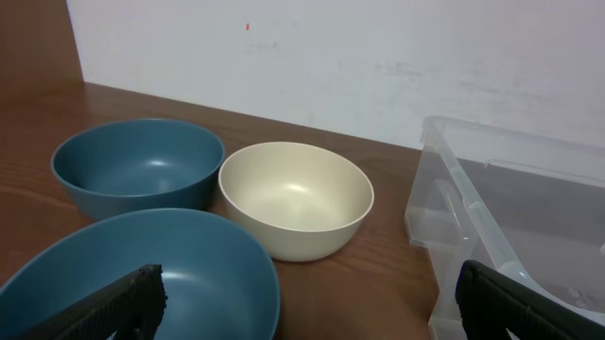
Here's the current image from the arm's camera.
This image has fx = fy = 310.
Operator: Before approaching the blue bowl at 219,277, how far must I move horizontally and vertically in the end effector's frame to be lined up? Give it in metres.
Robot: left 0.073, then down 0.127
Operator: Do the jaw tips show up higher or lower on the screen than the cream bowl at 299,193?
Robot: lower
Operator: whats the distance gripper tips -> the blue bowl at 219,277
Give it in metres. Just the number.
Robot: 0.193
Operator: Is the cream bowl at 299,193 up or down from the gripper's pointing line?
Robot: down
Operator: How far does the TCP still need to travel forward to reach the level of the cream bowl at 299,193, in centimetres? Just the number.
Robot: 28.7
